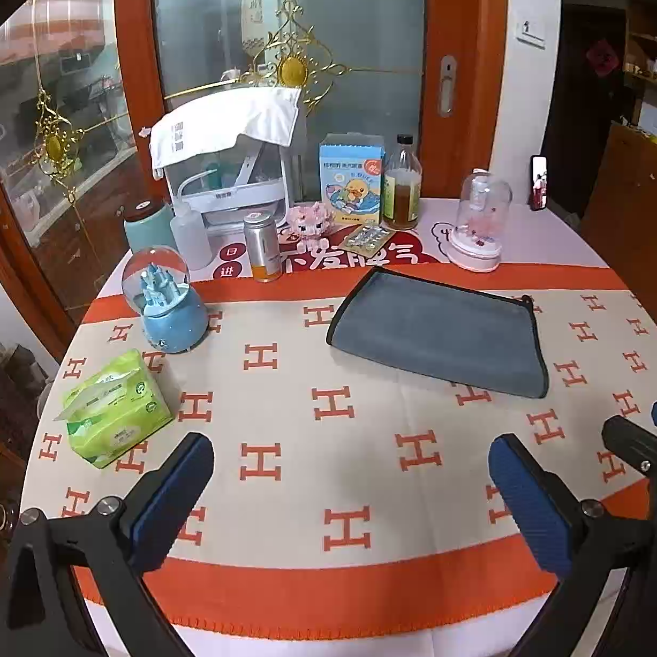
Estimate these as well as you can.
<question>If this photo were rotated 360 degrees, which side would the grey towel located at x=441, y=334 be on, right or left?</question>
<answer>right</answer>
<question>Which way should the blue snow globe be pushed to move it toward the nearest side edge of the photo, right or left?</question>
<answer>left</answer>
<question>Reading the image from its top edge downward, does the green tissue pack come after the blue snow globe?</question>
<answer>yes</answer>
